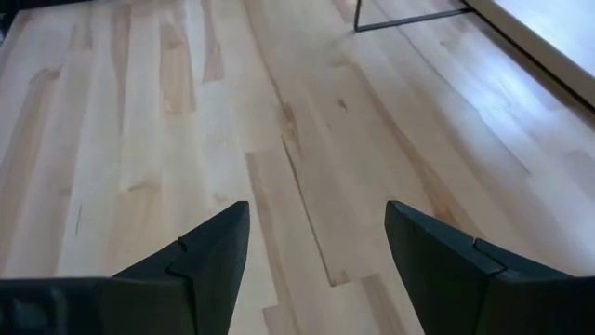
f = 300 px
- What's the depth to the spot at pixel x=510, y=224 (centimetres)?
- about 27.2 cm
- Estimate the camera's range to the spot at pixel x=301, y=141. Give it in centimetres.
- about 33.2 cm
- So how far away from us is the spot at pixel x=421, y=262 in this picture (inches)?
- about 3.2 in
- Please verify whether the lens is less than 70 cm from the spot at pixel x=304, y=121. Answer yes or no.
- yes
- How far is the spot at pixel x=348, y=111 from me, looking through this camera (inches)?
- about 14.1 in
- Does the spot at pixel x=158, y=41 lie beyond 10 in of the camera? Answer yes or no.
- yes
